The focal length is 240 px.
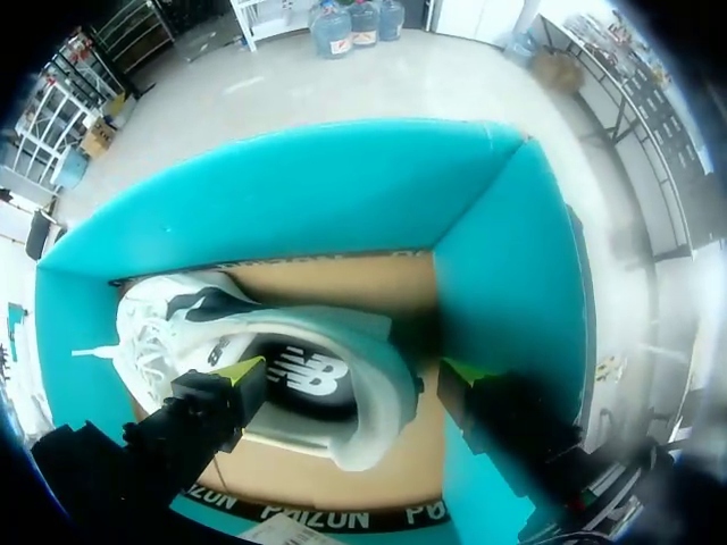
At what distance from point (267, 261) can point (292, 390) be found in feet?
0.352

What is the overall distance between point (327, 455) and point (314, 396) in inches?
2.15

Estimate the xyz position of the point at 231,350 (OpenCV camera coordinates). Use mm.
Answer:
(-65, 40, 109)

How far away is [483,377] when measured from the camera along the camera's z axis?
7.7 cm

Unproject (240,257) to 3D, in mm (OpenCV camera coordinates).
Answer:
(-89, -13, 169)

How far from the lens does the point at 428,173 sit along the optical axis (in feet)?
0.277

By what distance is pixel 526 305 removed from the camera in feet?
0.243

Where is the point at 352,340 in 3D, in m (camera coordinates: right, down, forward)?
(-0.002, 0.031, 0.111)

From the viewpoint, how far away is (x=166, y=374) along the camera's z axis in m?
0.101

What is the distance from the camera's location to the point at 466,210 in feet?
0.389

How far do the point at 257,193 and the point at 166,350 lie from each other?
0.111 metres

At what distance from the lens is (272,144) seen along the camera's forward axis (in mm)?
64

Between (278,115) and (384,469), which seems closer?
(384,469)

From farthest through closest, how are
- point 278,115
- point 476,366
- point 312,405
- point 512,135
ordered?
point 278,115 → point 312,405 → point 476,366 → point 512,135

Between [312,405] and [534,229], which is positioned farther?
[312,405]

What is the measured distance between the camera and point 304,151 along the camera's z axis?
0.069m

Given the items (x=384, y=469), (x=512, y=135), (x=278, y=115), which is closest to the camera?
(x=512, y=135)

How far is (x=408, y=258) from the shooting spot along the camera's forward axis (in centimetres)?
20.1

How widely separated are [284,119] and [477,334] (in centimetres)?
29.6

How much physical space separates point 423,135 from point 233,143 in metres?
0.062

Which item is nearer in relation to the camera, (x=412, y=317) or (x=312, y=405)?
(x=312, y=405)

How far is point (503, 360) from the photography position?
87mm

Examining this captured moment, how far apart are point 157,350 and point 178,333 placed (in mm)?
23
